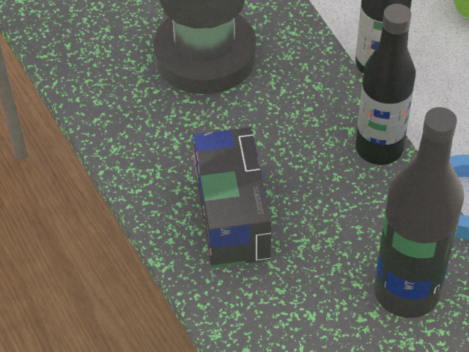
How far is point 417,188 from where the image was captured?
1153mm

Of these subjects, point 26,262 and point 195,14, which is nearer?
point 195,14

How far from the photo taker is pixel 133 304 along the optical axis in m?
2.389

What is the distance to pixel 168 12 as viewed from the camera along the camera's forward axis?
1411mm

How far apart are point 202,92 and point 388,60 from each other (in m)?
0.291

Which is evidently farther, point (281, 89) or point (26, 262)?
point (26, 262)

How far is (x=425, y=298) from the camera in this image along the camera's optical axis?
128.5cm

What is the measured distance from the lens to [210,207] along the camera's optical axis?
131.3 centimetres

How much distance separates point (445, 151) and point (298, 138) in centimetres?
37.7

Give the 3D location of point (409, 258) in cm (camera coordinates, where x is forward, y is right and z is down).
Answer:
(122.3, 18.2, 8.6)

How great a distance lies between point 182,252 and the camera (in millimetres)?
1372

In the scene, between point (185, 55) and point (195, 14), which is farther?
point (185, 55)

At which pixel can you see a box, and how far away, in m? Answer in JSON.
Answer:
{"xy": [232, 197], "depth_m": 1.321}

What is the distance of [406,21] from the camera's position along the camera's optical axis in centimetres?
127.3

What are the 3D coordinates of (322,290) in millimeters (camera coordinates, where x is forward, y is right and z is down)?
(1339, 101, 130)

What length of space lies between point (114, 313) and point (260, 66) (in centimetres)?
97.1

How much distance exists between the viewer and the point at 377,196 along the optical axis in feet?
4.652

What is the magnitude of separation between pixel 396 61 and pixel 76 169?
139.5 cm
